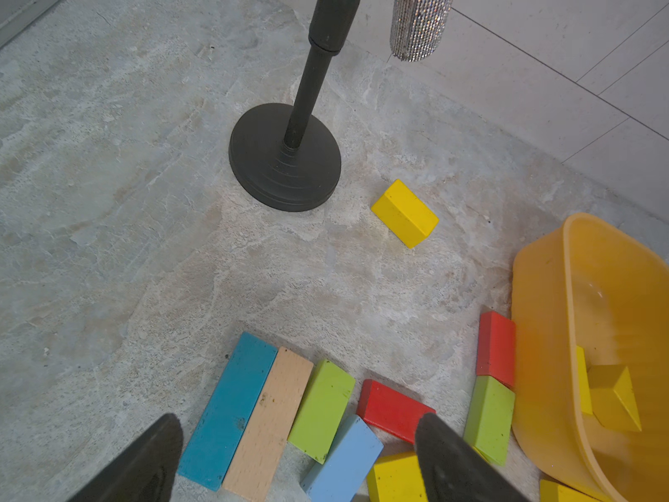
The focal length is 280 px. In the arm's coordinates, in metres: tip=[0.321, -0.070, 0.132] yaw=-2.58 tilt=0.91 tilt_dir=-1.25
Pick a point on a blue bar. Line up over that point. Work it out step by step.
Blue bar: at (332, 483)
Going straight down, the gripper lands at: (255, 405)
Offset right in the picture ≈ 0.054 m
Offset up in the picture ≈ -0.044 m
Picture right, in the arm's axes = (cos(yaw), sin(yaw)) = (cos(-2.58), sin(-2.58)) = (-0.846, -0.533)
Picture up, in the arm's axes = (-sin(yaw), cos(yaw)) = (0.533, -0.846)
Move = offset right × picture right + offset up × picture up = 0.054 × (-0.846, -0.533) + (-0.044) × (0.533, -0.846) = (-0.069, 0.008) m
Target = tip + move = (0.321, -0.070) + (-0.069, 0.008) = (0.252, -0.062) m
Distance to move = √((-0.069)² + 0.008²) = 0.069 m
Lined up before moving (within 0.02 m)? 0.069 ≥ 0.02, so no
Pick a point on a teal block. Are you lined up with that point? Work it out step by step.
Teal block: at (212, 445)
Going straight down, the gripper lands at: (255, 405)
Offset right in the picture ≈ -0.025 m
Offset up in the picture ≈ -0.020 m
Picture right, in the arm's axes = (cos(yaw), sin(yaw)) = (cos(-2.58), sin(-2.58)) = (-0.846, -0.533)
Picture up, in the arm's axes = (-sin(yaw), cos(yaw)) = (0.533, -0.846)
Move = offset right × picture right + offset up × picture up = -0.025 × (-0.846, -0.533) + (-0.020) × (0.533, -0.846) = (0.010, 0.030) m
Target = tip + move = (0.321, -0.070) + (0.010, 0.030) = (0.331, -0.040) m
Distance to move = √(0.010² + 0.030²) = 0.032 m
Lined up (within 0.02 m)? 0.032 ≥ 0.02, so no
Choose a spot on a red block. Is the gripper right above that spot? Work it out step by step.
Red block: at (388, 410)
Going straight down, the gripper lands at: (255, 405)
Offset right in the picture ≈ 0.099 m
Offset up in the picture ≈ -0.004 m
Picture right, in the arm's axes = (cos(yaw), sin(yaw)) = (cos(-2.58), sin(-2.58)) = (-0.846, -0.533)
Picture up, in the arm's axes = (-sin(yaw), cos(yaw)) = (0.533, -0.846)
Move = offset right × picture right + offset up × picture up = 0.099 × (-0.846, -0.533) + (-0.004) × (0.533, -0.846) = (-0.086, -0.049) m
Target = tip + move = (0.321, -0.070) + (-0.086, -0.049) = (0.235, -0.119) m
Distance to move = √((-0.086)² + (-0.049)²) = 0.099 m
Lined up (within 0.02 m)? 0.099 ≥ 0.02, so no
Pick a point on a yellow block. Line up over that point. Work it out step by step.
Yellow block: at (399, 208)
Going straight down, the gripper lands at: (255, 405)
Offset right in the picture ≈ 0.123 m
Offset up in the picture ≈ 0.156 m
Picture right, in the arm's axes = (cos(yaw), sin(yaw)) = (cos(-2.58), sin(-2.58)) = (-0.846, -0.533)
Picture up, in the arm's axes = (-sin(yaw), cos(yaw)) = (0.533, -0.846)
Move = offset right × picture right + offset up × picture up = 0.123 × (-0.846, -0.533) + 0.156 × (0.533, -0.846) = (-0.021, -0.198) m
Target = tip + move = (0.321, -0.070) + (-0.021, -0.198) = (0.300, -0.268) m
Distance to move = √((-0.021)² + (-0.198)²) = 0.199 m
Lined up before moving (within 0.02 m)? 0.199 ≥ 0.02, so no
